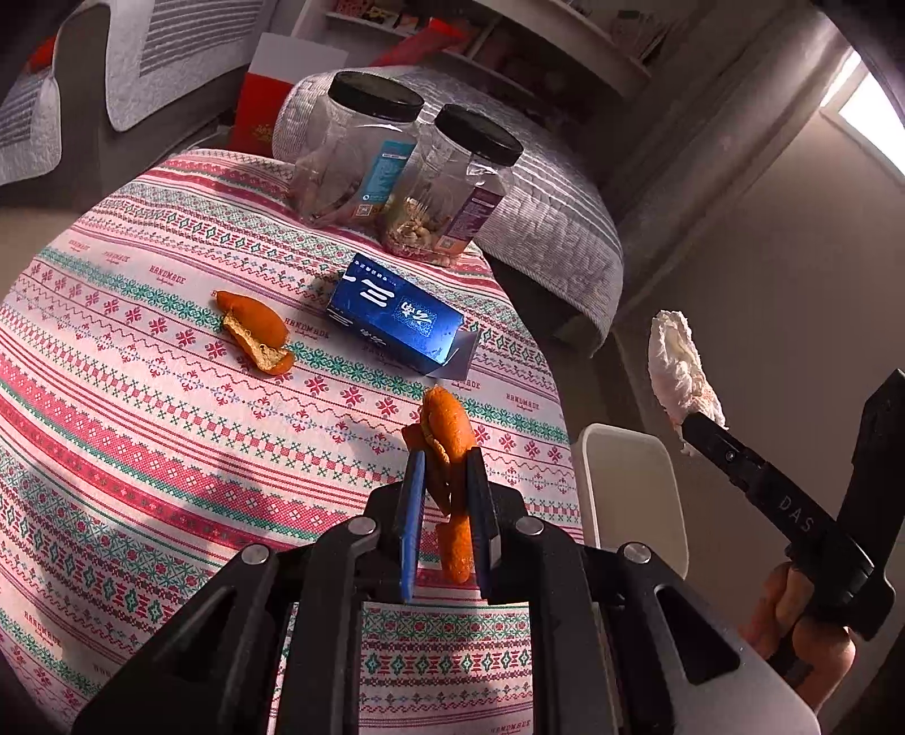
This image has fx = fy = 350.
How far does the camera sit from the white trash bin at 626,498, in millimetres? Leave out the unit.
471
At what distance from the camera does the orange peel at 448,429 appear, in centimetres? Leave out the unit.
11.8
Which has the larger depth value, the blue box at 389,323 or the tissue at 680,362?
blue box
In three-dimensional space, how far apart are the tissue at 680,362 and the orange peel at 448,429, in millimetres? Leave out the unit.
136
